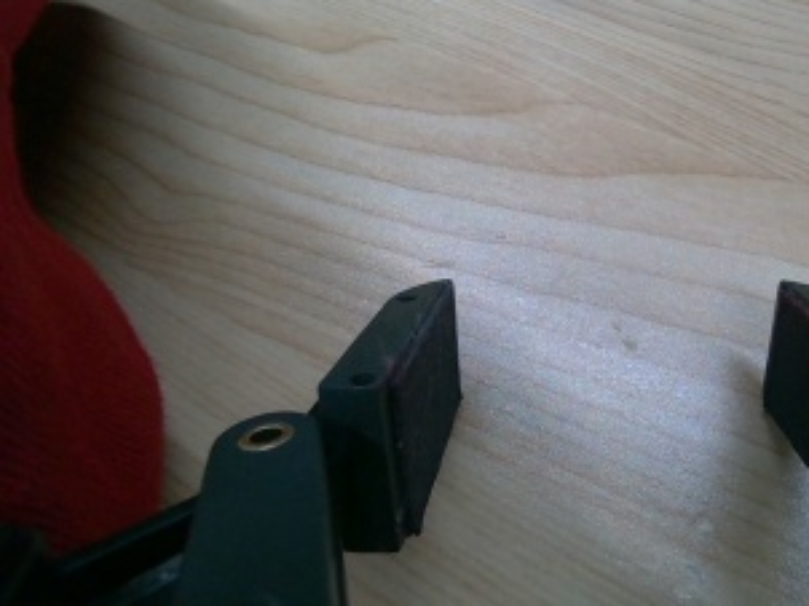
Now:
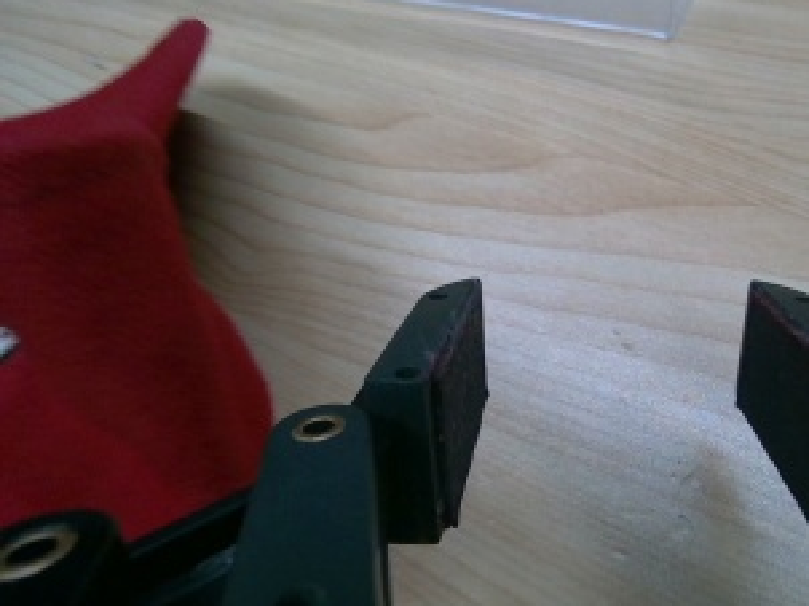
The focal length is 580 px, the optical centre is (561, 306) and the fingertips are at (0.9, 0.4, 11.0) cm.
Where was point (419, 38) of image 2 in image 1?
out of view
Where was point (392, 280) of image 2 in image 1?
[340, 241]
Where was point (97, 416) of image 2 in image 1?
out of view
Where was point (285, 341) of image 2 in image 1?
[199, 312]
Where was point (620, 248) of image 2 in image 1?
[624, 221]
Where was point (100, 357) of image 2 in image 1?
out of view
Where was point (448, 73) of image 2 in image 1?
out of view
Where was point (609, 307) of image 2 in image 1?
[608, 293]
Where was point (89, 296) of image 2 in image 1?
out of view
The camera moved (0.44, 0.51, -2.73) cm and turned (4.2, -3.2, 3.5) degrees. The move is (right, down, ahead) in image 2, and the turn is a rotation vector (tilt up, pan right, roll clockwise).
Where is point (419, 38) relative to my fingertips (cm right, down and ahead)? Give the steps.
Match in image 1: out of view, so can't triangulate
Depth ~ 21.5 cm
Right of the camera = (x - centre x) * depth / focal length = (419 - 561) * 21.5 / 580 = -5.3 cm
Down from the camera = (y - centre y) * depth / focal length = (38 - 306) * 21.5 / 580 = -9.9 cm
From the fingertips = (right, down, depth) - fingertips = (-5.3, -9.9, 21.5) - (0.9, 0.4, 11.0) = (-6.2, -10.3, 10.5) cm
Between the fingers? no
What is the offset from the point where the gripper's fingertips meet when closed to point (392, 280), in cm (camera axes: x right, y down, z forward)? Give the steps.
Match in image 1: (340, 241)
Lens distortion: small
Corrected for the turn = (340, 241) rotated by (-4.2, 3.2, -3.5) degrees = (375, 297)
Shift in x = 375 - 392 = -17 px
Pixels from centre = 375 - 561 = -186 px
Depth = (focal length * move right - pixels from centre * move ahead) / shift = (580 * 0.44 - (-186) * (-2.73)) / (-17) = (255.2 - 507.78) / (-17) = -252.58 / (-17) = 14.9 cm
Right of the camera = (x - centre x) * depth / focal length = (392 - 561) * 14.9 / 580 = -4.3 cm
Down from the camera = (y - centre y) * depth / focal length = (280 - 306) * 14.9 / 580 = -0.7 cm
From the fingertips = (right, down, depth) - fingertips = (-4.3, -0.7, 14.9) - (0.9, 0.4, 11.0) = (-5.2, -1.1, 3.9) cm
Between the fingers? no
